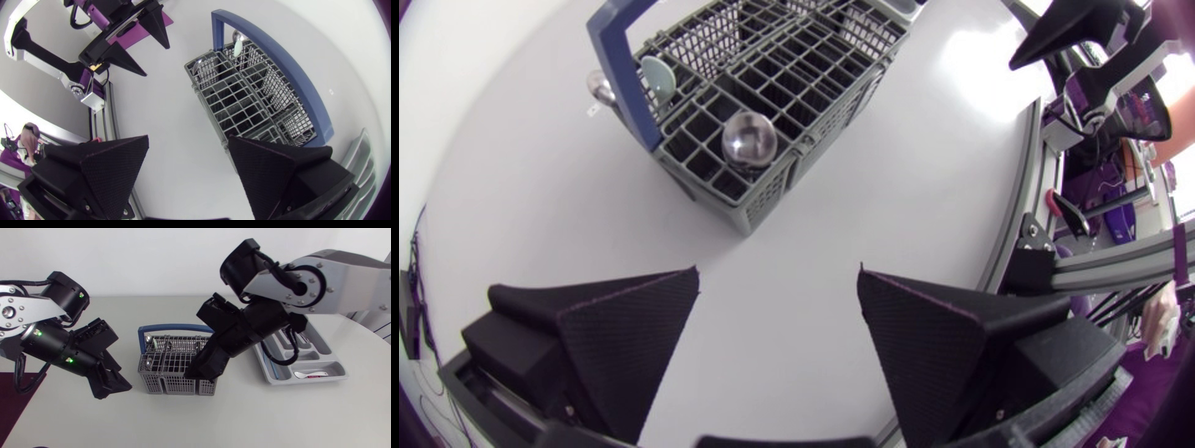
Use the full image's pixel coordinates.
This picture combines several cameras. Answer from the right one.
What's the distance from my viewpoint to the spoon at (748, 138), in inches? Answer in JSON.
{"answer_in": 5.4}

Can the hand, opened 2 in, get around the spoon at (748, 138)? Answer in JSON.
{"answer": true}

